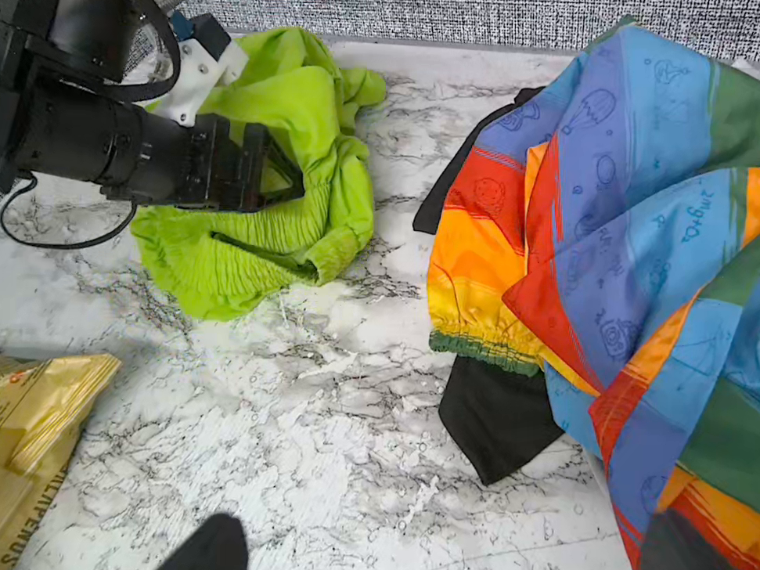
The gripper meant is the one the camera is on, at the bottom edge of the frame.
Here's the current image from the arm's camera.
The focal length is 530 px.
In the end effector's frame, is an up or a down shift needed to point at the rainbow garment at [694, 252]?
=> Down
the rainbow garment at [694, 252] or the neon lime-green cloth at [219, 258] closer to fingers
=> The rainbow garment
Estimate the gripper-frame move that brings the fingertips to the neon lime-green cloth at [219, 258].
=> 187 mm to the left / 122 mm down / 334 mm forward
